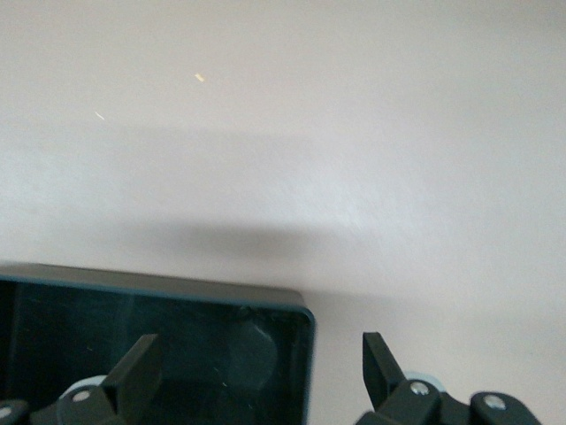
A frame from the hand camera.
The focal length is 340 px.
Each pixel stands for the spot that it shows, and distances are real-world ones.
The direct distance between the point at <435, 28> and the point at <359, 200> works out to 19 cm.
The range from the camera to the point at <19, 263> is 36 cm.
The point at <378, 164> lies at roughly 34 cm from the camera.
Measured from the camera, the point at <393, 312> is 34 cm away.
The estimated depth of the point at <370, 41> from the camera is 35 cm.
